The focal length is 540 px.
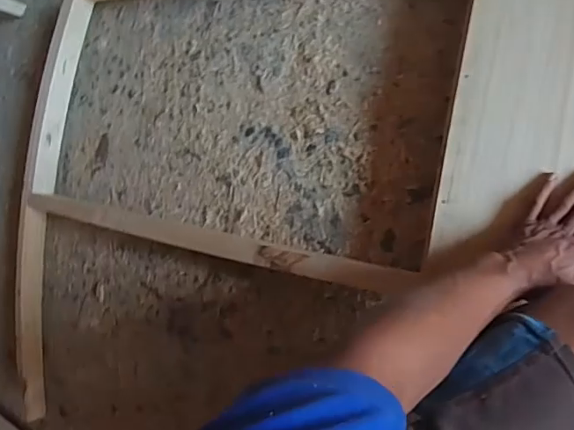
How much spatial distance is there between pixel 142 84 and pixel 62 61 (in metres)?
0.22

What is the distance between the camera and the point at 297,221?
0.83m

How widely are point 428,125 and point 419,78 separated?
0.07 metres

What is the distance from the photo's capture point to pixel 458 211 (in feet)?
2.08

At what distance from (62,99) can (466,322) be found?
0.98 metres

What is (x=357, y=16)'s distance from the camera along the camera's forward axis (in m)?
0.80

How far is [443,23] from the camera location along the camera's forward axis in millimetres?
738

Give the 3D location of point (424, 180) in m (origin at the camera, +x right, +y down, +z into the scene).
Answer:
(0.189, -0.048, 0.730)

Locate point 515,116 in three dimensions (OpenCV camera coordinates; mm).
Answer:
(272, -124, 608)

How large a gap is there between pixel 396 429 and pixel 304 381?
62 mm

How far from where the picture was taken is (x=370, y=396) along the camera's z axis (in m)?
0.30

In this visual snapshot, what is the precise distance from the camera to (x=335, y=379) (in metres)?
0.30

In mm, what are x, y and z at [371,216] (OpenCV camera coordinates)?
(121, 2, 769)

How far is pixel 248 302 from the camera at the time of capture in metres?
0.86

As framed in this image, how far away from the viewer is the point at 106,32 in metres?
1.10

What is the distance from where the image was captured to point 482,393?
1.377ft
